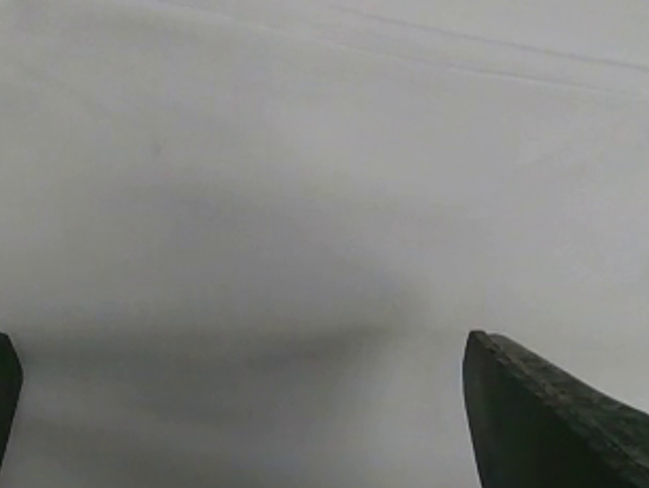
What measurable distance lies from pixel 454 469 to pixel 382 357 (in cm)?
3.1

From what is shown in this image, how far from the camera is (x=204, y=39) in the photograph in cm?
16.3

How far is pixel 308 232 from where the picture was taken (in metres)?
0.171

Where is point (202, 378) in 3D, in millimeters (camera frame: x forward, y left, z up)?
(163, 24, -27)

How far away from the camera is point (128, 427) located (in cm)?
15.8

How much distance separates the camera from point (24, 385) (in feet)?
0.497

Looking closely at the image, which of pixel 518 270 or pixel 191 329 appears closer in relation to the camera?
pixel 191 329

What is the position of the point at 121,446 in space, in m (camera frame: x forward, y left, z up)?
(0.158, 0.039, -0.039)

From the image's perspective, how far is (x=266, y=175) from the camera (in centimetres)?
16.7

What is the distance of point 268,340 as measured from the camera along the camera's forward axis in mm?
168

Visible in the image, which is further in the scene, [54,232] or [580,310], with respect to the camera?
[580,310]

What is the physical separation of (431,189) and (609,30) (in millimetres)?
59

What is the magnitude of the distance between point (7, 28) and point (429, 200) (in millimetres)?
92

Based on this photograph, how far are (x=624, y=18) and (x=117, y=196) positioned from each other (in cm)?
12.4

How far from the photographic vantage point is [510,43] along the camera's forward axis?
18.7cm

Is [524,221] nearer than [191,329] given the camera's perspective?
No

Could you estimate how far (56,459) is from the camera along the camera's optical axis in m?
0.153

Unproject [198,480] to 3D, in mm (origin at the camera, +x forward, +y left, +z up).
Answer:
(163, 25, -47)

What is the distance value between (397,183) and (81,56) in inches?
2.72

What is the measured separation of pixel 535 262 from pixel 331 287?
49mm

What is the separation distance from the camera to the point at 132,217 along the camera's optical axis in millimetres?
158
